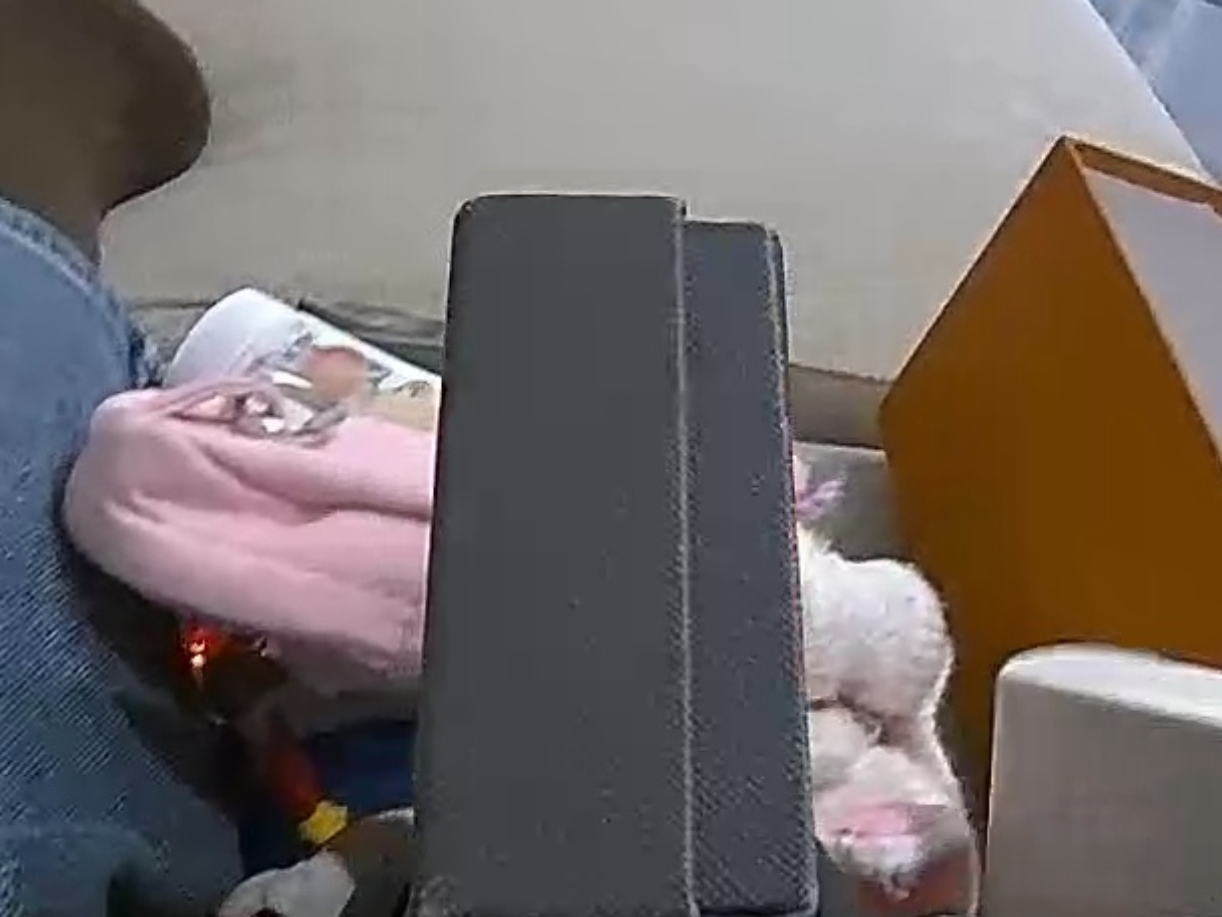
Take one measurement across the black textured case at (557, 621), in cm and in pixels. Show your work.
Real span ≈ 3.0 cm
Edges: (426, 620), (799, 625)
Span in pixels = sqrt((799 - 426)^2 + (625 - 620)^2) = 373 px
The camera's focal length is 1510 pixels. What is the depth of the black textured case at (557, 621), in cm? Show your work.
Distance from the camera = focal length * real span / span in pixels = 1510 * 3.0 / 373 = 12.1 cm
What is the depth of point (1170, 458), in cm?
33.3
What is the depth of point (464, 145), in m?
0.498
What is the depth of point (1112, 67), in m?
0.750
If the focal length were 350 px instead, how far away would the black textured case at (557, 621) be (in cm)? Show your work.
Distance from the camera = focal length * real span / span in pixels = 350 * 3.0 / 373 = 2.8 cm
